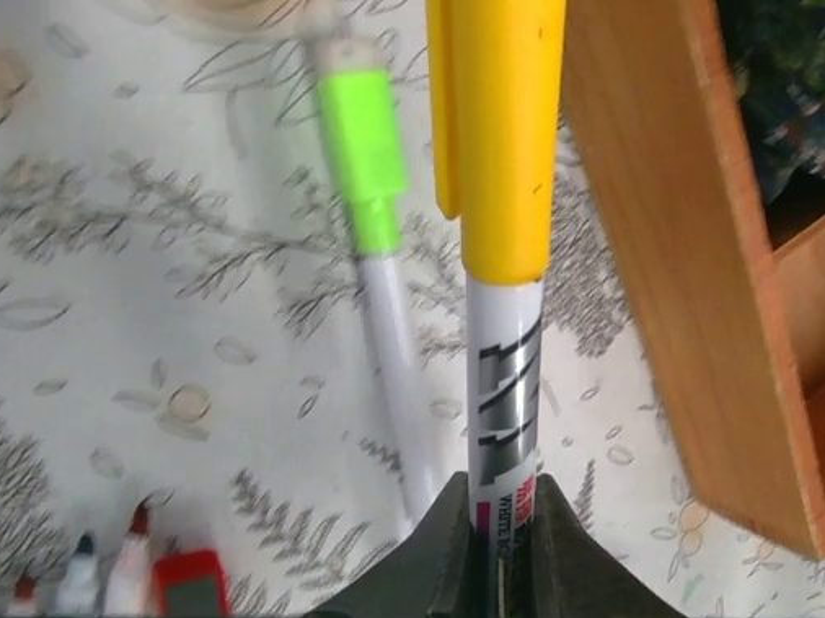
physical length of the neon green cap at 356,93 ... 3.4 cm
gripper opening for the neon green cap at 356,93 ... 1.4 cm
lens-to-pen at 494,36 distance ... 6.9 cm
